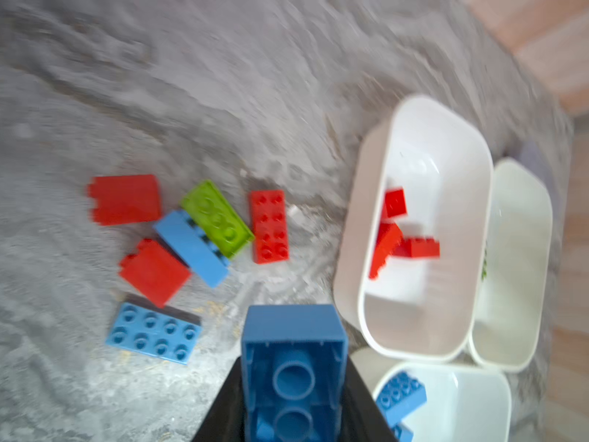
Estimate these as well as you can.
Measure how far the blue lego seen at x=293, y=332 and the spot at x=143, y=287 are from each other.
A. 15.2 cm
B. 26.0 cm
A.
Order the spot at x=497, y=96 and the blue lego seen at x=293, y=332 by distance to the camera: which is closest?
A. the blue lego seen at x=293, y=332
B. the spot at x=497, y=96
A.
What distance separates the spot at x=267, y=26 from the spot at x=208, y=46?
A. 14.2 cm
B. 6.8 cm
B.
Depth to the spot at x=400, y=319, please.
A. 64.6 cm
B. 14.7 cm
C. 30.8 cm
C.
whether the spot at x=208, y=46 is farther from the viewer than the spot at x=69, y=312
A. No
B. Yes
B.
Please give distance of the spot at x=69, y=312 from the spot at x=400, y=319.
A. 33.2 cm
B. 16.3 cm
A.
